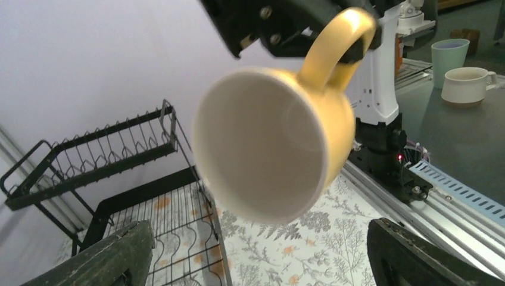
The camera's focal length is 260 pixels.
Which way does the yellow mug @ 274,127 slide in the picture if it's pulled toward the cream handle @ 351,27, right or left?

Right

Would the yellow mug @ 274,127 lead if the yellow mug @ 274,127 and the cream handle @ 351,27 got reeled in toward the camera together?

No

If a box is put right beside the yellow mug @ 274,127 on its left-hand side in the picture, is it horizontally closer to the cream handle @ 351,27 than the yellow mug @ 274,127 is?

No

